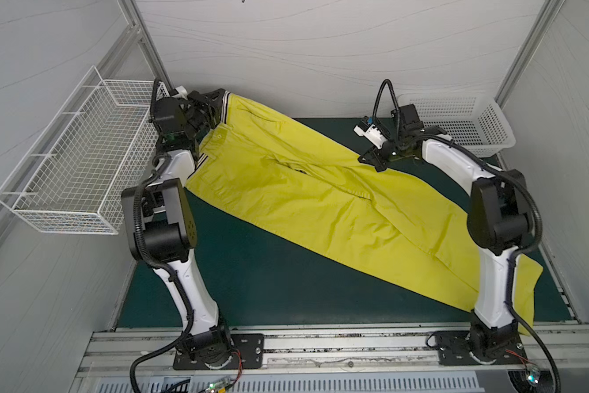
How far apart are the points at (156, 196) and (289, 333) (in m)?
0.473
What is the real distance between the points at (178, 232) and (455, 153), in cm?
53.8
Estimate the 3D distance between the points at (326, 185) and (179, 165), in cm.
48.2
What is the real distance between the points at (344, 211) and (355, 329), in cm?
31.6
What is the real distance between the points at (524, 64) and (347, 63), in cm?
57.2
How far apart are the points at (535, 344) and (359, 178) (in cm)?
58.5
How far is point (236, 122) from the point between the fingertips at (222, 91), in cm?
9.4
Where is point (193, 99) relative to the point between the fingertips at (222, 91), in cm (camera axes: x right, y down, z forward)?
-4.4, 3.6, -9.3
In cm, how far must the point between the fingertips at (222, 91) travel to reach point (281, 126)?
19.2
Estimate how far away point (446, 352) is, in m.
0.748
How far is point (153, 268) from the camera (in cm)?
54.2
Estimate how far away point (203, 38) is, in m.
1.004
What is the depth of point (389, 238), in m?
0.936
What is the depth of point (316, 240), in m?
0.929
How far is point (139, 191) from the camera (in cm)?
55.5
